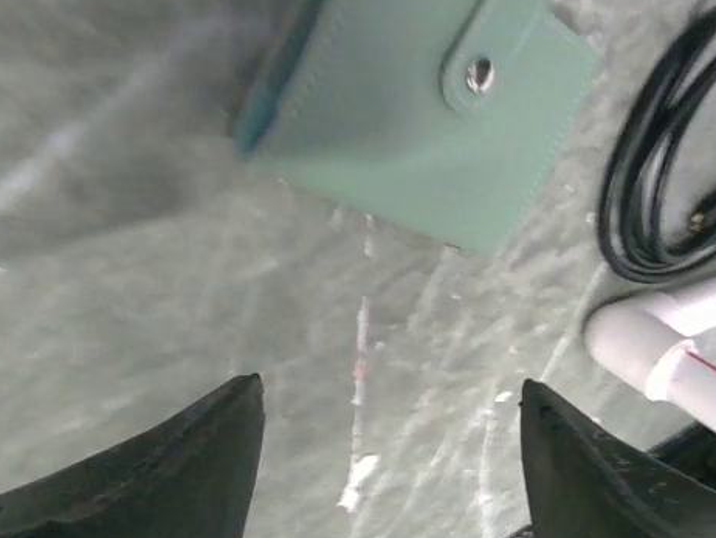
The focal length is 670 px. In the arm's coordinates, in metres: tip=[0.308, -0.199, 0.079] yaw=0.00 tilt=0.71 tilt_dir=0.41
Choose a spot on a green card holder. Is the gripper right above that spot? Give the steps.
Green card holder: at (420, 87)
Spot straight below the gripper: (243, 258)
Gap right in the picture ≈ 0.050 m
Gap up in the picture ≈ 0.045 m
Picture right, in the arm's axes = (cos(yaw), sin(yaw)) = (cos(0.00), sin(0.00)) = (1.000, 0.000)
Picture up, in the arm's axes = (-sin(yaw), cos(yaw)) = (0.000, 1.000)
Move = gap right · picture right + gap up · picture up = 0.050 · (1.000, 0.000) + 0.045 · (0.000, 1.000) = (0.050, 0.045) m
Target = tip + move = (0.308, -0.199) + (0.050, 0.045) = (0.358, -0.154) m
Length of the move = √(0.050² + 0.045²) = 0.067 m
Lined up (within 0.02 m)? 0.067 ≥ 0.02, so no
